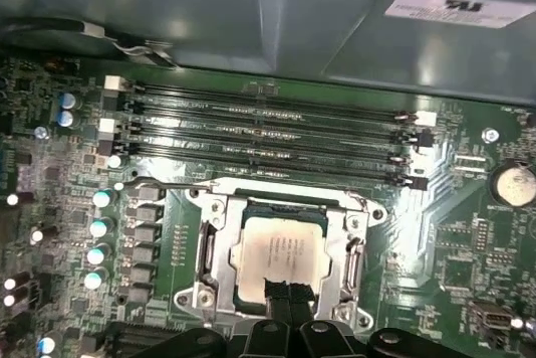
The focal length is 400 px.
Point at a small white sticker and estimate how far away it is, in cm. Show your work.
Position in the image: (424, 6)
Edge pixels: (394, 1), (522, 17)
Apparent span = √((522 - 394)² + (17 - 1)²) = 129 px
True span ≈ 3.1 cm
Distance from the camera = focal length · true span / apparent span = 400 · 3.1 / 129 = 9.6 cm
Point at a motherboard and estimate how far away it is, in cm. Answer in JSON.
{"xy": [135, 198], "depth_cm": 20.7}
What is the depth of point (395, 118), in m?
0.200
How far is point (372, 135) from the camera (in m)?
0.202
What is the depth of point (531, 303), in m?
0.206
